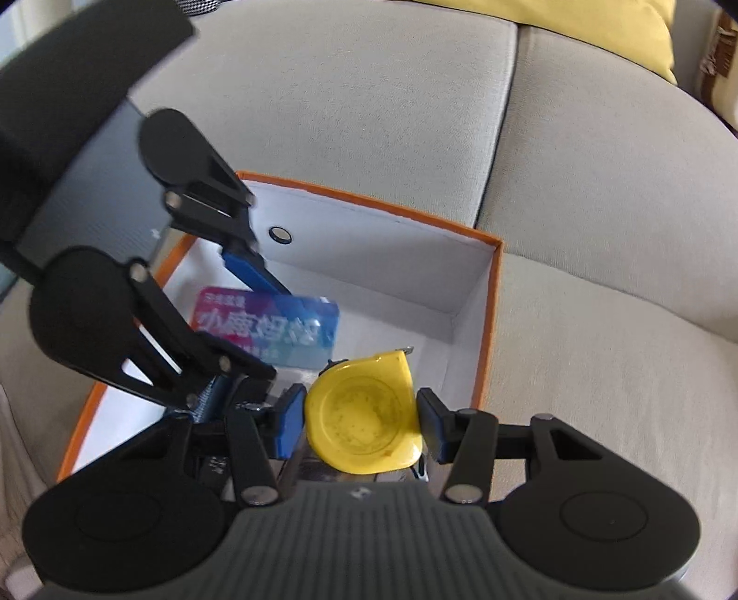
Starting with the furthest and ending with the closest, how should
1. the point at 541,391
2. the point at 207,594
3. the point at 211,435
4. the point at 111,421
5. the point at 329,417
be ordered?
the point at 541,391
the point at 111,421
the point at 329,417
the point at 211,435
the point at 207,594

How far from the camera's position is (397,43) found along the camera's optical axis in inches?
12.32

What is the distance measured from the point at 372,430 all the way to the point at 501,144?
41.0 centimetres

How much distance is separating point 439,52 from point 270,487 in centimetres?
43.5

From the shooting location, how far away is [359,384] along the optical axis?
12.4cm

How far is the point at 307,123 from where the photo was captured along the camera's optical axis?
1.147ft

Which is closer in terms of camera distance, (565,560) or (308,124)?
(565,560)

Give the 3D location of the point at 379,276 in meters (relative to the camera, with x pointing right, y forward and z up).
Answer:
(0.009, 0.292, 0.020)

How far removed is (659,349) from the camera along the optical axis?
0.935 ft

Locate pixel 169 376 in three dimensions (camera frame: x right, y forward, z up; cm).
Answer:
(-8.8, 13.2, -3.3)

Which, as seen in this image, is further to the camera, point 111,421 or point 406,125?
point 406,125

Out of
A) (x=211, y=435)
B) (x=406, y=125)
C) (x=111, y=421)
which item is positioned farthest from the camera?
(x=406, y=125)

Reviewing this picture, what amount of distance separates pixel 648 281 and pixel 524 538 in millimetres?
466

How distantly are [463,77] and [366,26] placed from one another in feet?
0.42

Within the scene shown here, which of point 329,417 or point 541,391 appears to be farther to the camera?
point 541,391

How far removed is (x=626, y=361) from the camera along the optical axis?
276 mm

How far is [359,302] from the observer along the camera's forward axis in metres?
0.30

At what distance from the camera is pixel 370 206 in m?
0.24

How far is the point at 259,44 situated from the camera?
0.961 feet

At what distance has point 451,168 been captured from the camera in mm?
404

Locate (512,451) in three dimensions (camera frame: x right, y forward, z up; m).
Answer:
(0.039, 0.082, -0.041)

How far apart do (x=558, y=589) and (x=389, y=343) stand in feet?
0.82

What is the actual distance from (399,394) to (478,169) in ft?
1.23
